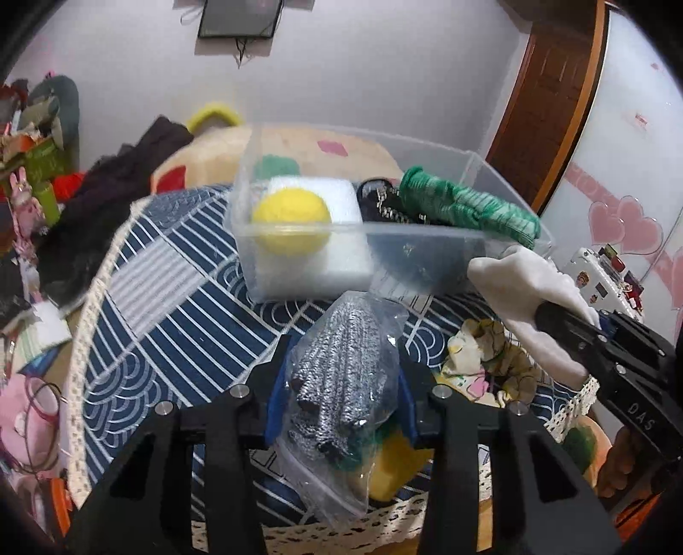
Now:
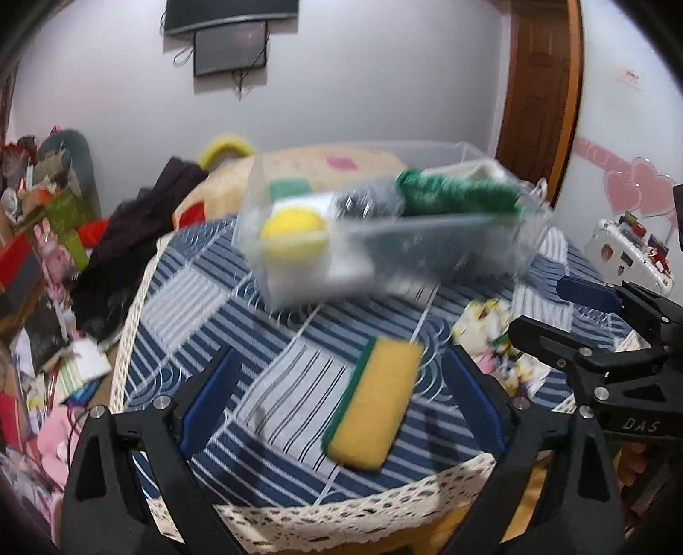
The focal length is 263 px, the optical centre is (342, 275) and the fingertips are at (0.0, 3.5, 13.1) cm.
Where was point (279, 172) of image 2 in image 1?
[268, 147]
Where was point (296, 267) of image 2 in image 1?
[290, 257]
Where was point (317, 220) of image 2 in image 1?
[321, 210]
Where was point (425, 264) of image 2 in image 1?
[425, 272]
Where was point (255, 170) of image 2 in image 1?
[252, 141]
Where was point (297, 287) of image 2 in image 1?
[287, 279]
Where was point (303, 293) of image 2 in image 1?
[293, 287]
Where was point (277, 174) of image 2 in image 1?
[267, 149]
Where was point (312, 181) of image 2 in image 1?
[300, 162]
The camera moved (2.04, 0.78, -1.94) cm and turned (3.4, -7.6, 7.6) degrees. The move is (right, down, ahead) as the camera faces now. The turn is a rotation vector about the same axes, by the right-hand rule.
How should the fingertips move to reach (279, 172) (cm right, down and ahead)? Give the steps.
In image 1: (268, 147)
Lens distortion: too large to triangulate
Depth by eye ~ 26.8 cm
Right of the camera ~ -6.9 cm
Down from the camera ~ -11.4 cm
Offset = (right, down, depth) - fingertips = (-6.9, -11.4, 26.8) - (0.0, 3.5, 13.1) = (-6.9, -14.9, 13.7) cm
Between the fingers? no
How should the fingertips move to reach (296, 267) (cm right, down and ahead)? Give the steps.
In image 1: (290, 257)
Lens distortion: small
Without the rotation = (290, 257) rotated by (-3.4, 7.6, -7.6) degrees = (325, 277)
Shift in x = 325 - 296 = 29 px
Pixels from centre = 325 - 342 = -17 px
Depth = (focal length * move right - pixels from centre * move ahead) / shift = (263 * 2.04 - (-17) * (-1.94)) / 29 = (536.52 - 32.98) / 29 = 503.54 / 29 = 17.4 cm
Right of the camera = (x - centre x) * depth / focal length = (296 - 342) * 17.4 / 263 = -3.0 cm
Down from the camera = (y - centre y) * depth / focal length = (267 - 275) * 17.4 / 263 = -0.5 cm
Offset = (right, down, depth) - fingertips = (-3.0, -0.5, 17.4) - (0.0, 3.5, 13.1) = (-3.0, -4.0, 4.3) cm
Between the fingers? no
